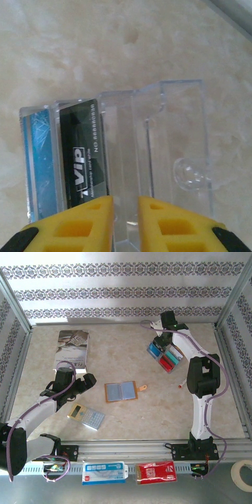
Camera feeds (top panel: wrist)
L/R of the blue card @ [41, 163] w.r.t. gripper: left
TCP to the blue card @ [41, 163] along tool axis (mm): 47
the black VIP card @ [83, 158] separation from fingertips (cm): 4
